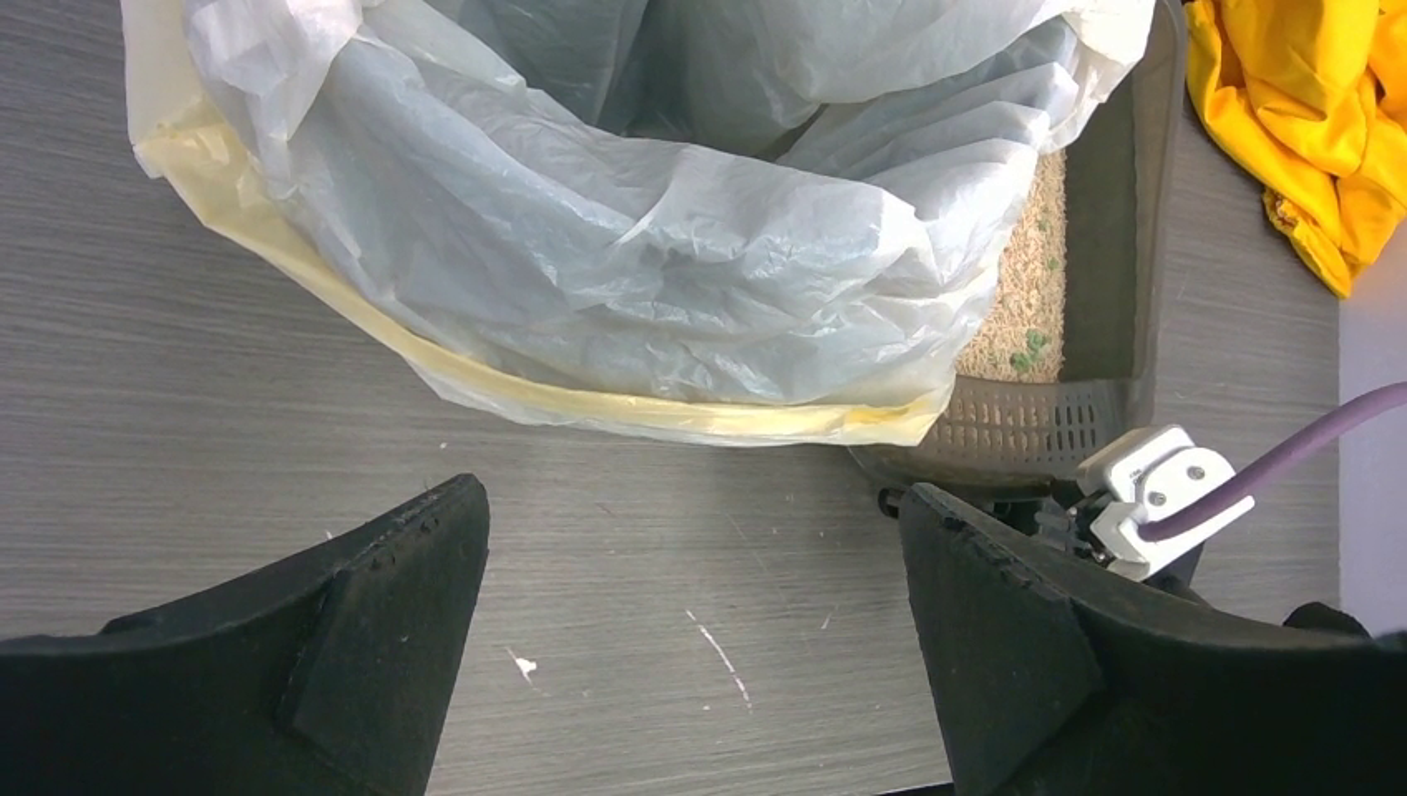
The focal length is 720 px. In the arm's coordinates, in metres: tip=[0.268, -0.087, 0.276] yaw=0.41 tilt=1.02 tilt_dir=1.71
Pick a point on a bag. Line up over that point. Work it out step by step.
Bag: pixel (652, 289)
Going straight down, the gripper lands at: (503, 476)
Gap right in the image: about -0.006 m (as if seen from straight overhead; perspective puts the point's pixel right of the landing spot)
Gap up in the image: about 0.043 m
Image right, in the arm's axes = (cos(yaw), sin(yaw)) = (cos(0.41), sin(0.41)) = (0.917, 0.399)
Image up, in the arm's axes = (-sin(yaw), cos(yaw)) = (-0.399, 0.917)
Move = gap right * image right + gap up * image up = -0.006 * (0.917, 0.399) + 0.043 * (-0.399, 0.917) = (-0.023, 0.037) m
Goal = tip + move = (0.268, -0.087) + (-0.023, 0.037) = (0.245, -0.050) m
Distance to move = sqrt((-0.023)^2 + 0.037^2) = 0.044 m
Already lined up (within 0.02 m)? 0.044 >= 0.02, so no
